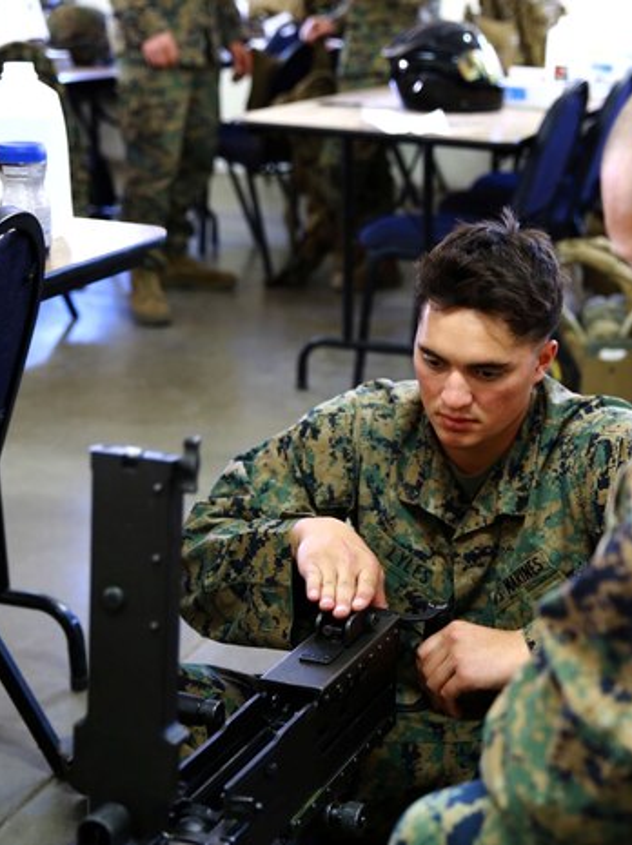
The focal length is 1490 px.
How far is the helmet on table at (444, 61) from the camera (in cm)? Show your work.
Edges: (389, 68), (502, 68)
Physical size ≈ 34.9 cm
Apparent size = 502 - 389 = 113 px
Distance from the camera = focal length · physical size / apparent size = 1490 · 34.9 / 113 = 460.2 cm
